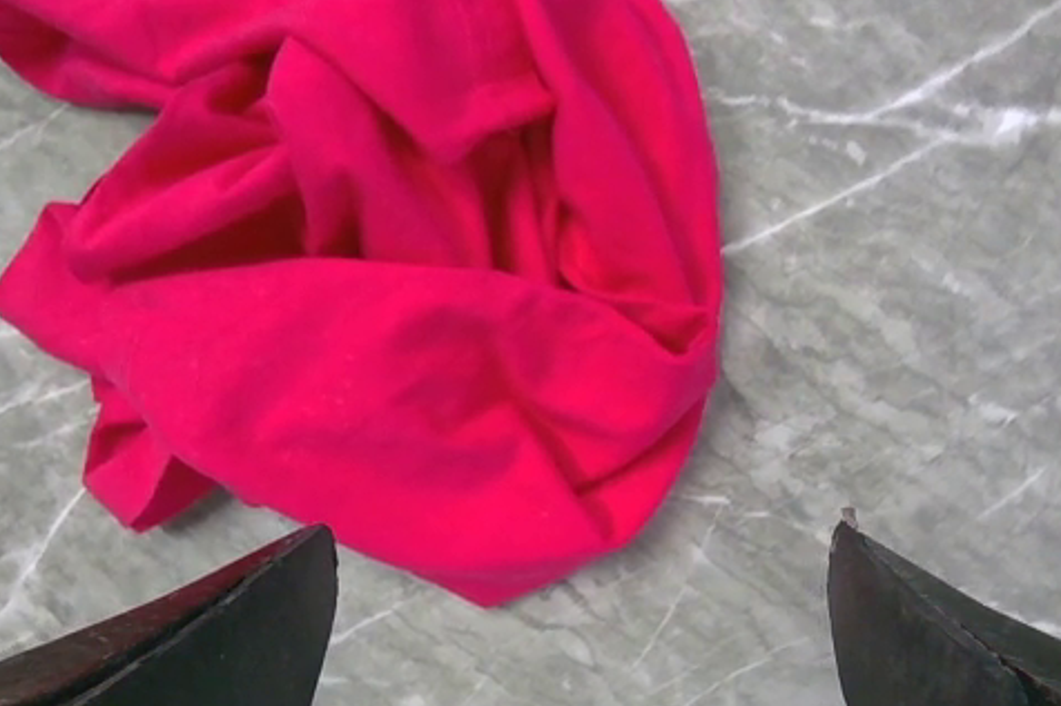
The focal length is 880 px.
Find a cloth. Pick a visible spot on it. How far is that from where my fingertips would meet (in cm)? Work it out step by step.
Where the fingertips would meet: pixel (576, 549), depth ≈ 14.9 cm
Cloth: pixel (391, 288), depth ≈ 25.9 cm
Forward = object depth − fingertip depth = 25.9 − 14.9 = 11.0 cm
Right of the fingertips ≈ -5.9 cm
Down from the fingertips ≈ -6.3 cm
Total distance = √(forward² + right² + down²) = √(11.0² + (-5.9)² + (-6.3)²) = 14.0 cm
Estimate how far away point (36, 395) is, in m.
0.34
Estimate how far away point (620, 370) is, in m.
0.27
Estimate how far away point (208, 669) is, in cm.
10.2
